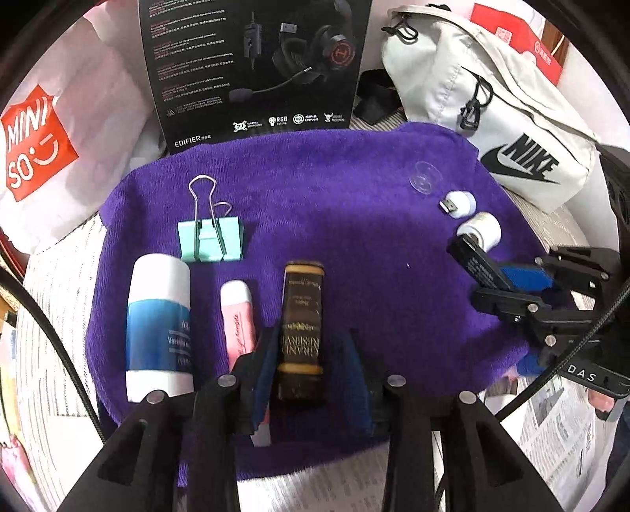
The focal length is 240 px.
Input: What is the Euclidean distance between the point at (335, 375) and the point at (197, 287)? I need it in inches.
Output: 4 inches
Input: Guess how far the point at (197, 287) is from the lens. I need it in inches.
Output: 5 inches
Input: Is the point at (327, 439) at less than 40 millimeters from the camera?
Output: no
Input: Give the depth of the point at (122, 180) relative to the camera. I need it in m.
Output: 0.14 meters
